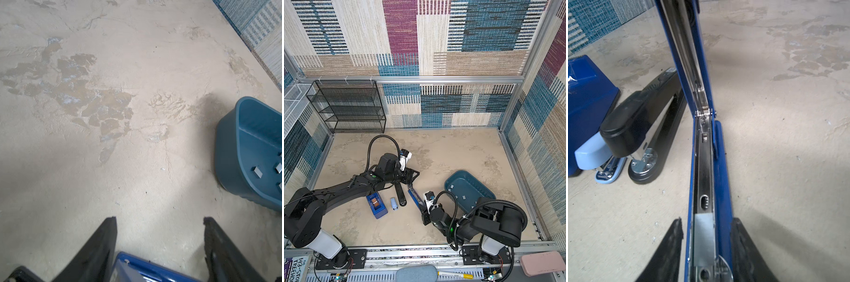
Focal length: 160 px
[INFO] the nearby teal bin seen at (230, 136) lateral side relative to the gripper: right
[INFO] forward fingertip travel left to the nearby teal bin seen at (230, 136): 15.5 centimeters
